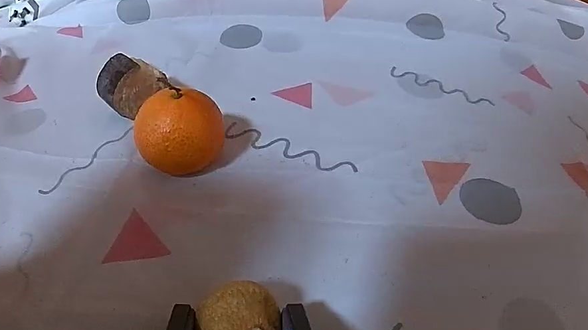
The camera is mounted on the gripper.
**Question:** If the camera turned away from the orange seen at x=177, y=123 by mistake, from which edge of the view would the orange seen at x=177, y=123 leave, left or right?
**Answer:** Left.

**Question:** Discarding the one that sits lower in the picture, which of the small yellow-brown fruit seen at x=240, y=311 or the orange seen at x=177, y=123 is kept?
**Answer:** The orange.

**Question:** If a sensor reports each object's distance from the lens in meters, which reading would be lower, the small yellow-brown fruit seen at x=240, y=311 or the orange seen at x=177, y=123?
**Answer:** The small yellow-brown fruit.

**Question:** To set a cup down right next to the orange seen at x=177, y=123, which side of the image should it go on, left or right?
**Answer:** Left.

